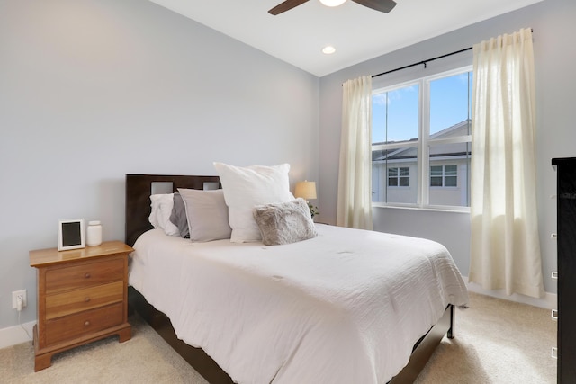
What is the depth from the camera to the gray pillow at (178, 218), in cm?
209.6
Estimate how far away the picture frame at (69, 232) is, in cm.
191.7
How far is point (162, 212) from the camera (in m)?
2.23
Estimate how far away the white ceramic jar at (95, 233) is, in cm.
202.1
